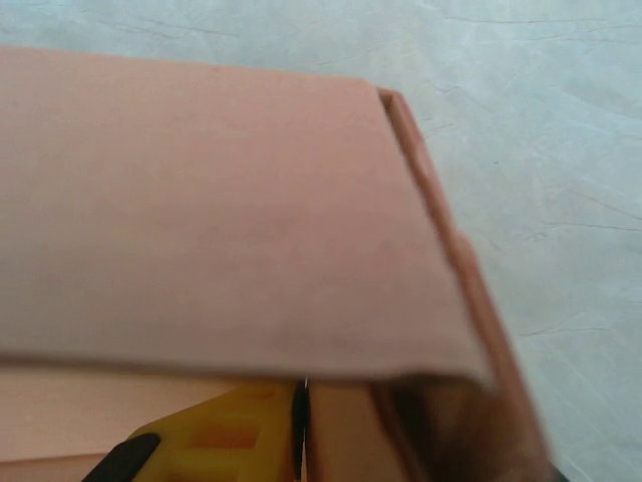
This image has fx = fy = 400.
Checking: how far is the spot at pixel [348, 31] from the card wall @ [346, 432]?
0.17m

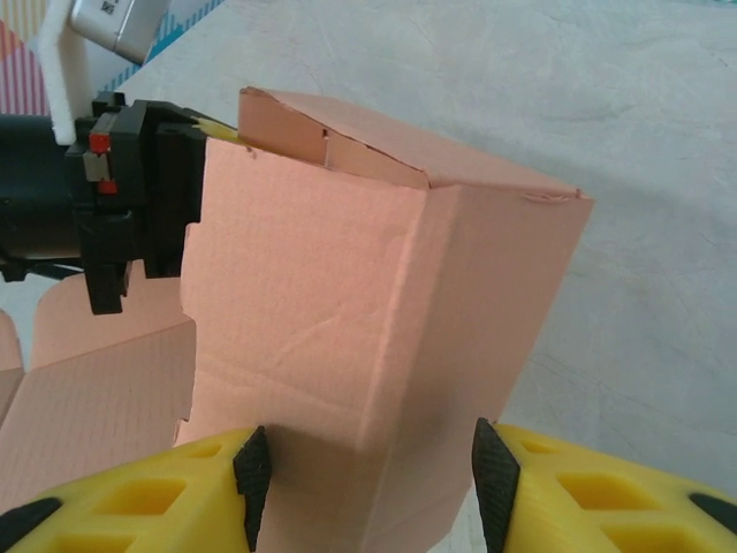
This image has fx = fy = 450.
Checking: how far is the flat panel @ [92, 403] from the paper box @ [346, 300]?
0.16m

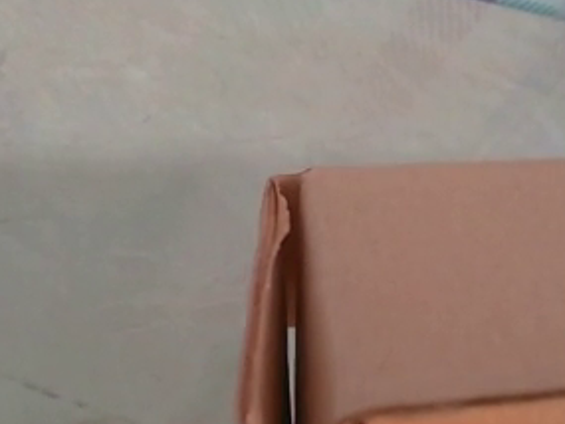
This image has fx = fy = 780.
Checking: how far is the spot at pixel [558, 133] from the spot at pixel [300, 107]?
0.21m

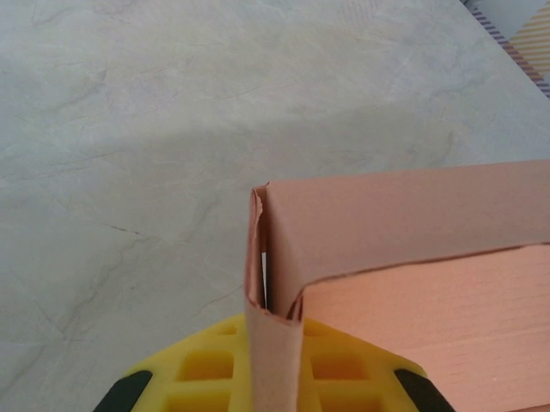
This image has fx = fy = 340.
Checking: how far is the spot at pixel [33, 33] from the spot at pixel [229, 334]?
0.31m

